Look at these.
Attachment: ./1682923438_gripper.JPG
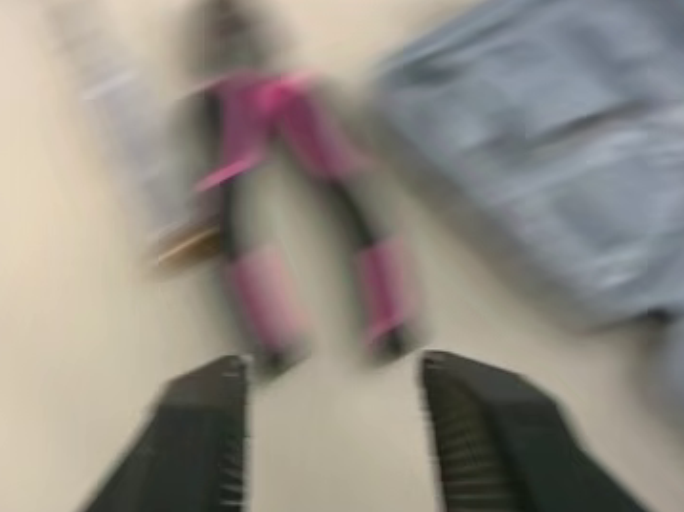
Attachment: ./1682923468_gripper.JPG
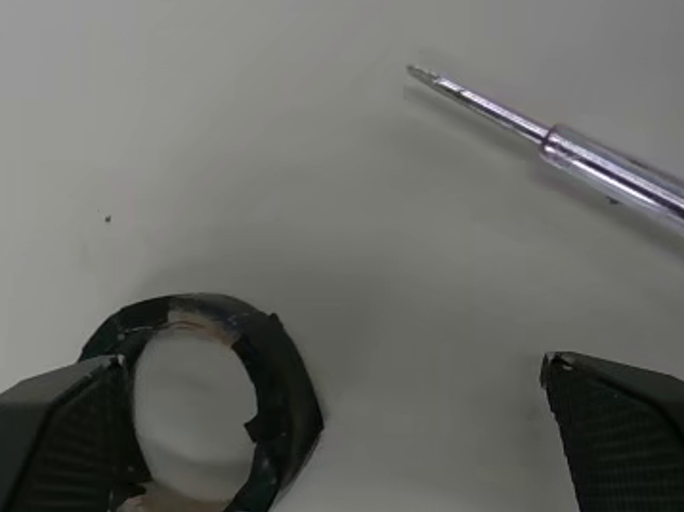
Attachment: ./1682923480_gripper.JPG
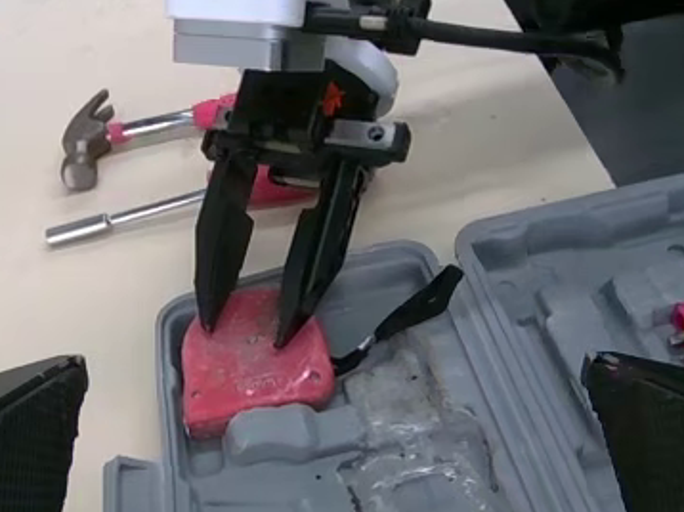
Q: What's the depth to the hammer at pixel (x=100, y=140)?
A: Around 42.2 cm.
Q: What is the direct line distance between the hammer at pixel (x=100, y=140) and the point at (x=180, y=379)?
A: Around 18.5 cm.
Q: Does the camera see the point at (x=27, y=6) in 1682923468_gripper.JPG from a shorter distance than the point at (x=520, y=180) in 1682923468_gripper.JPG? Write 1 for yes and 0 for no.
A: 0
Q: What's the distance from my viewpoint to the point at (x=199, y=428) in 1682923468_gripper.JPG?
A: Around 12.0 cm.
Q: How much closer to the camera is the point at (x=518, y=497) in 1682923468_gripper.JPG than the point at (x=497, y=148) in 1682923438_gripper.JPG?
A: 14.2 cm.
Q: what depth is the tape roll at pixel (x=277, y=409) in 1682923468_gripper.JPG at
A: Around 11.1 cm.
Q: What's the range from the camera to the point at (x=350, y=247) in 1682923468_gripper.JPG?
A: Around 11.4 cm.
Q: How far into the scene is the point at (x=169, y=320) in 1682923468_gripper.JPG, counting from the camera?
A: Around 11.8 cm.
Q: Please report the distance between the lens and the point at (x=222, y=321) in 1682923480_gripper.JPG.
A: Around 30.5 cm.
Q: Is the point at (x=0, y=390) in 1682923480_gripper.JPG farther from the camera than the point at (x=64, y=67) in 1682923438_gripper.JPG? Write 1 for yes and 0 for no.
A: 0
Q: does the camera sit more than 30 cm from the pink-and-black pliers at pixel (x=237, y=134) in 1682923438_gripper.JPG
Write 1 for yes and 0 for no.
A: 0
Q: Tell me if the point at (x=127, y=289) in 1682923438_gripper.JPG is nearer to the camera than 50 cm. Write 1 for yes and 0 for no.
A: 1
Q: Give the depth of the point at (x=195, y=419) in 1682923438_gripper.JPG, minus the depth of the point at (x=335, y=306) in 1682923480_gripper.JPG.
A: -23.6 cm.
